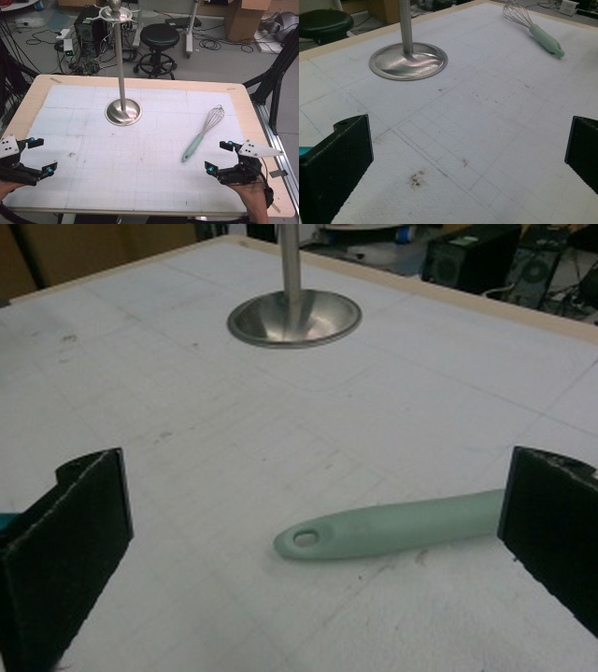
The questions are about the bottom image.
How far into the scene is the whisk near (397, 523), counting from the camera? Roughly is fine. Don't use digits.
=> twenty-one centimetres
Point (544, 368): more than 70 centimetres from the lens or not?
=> no
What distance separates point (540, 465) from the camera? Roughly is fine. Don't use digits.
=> eight centimetres
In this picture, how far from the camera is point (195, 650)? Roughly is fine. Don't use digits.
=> eighteen centimetres
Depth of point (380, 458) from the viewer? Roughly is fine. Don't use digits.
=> twenty-eight centimetres
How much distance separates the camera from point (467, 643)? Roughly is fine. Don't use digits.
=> eighteen centimetres
